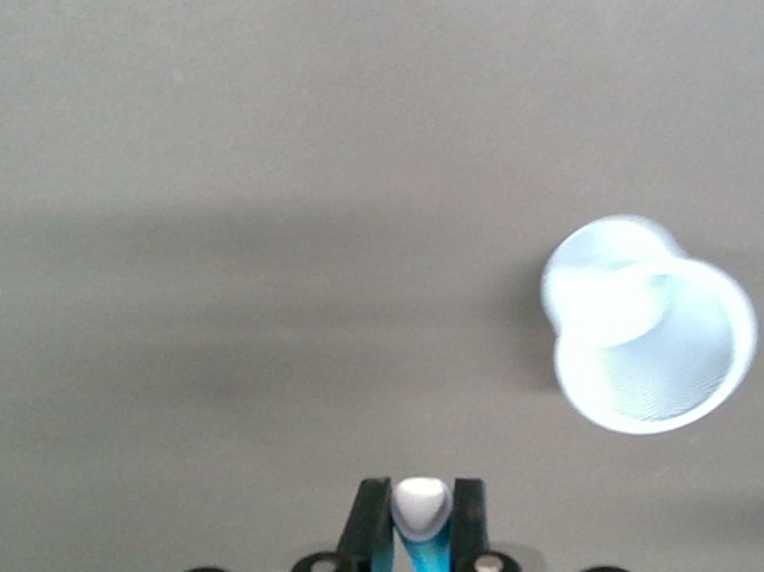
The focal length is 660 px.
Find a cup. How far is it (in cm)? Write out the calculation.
Location: (651, 347)
Edge pixels: (545, 266), (727, 396)
Apparent span = sqrt((727 - 545)**2 + (396 - 266)**2) = 224 px
Physical span ~ 12.5 cm
Depth = focal length * physical span / apparent span = 660 * 12.5 / 224 = 36.8 cm
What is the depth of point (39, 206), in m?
0.380
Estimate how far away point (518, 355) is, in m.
0.418
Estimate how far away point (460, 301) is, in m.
0.404
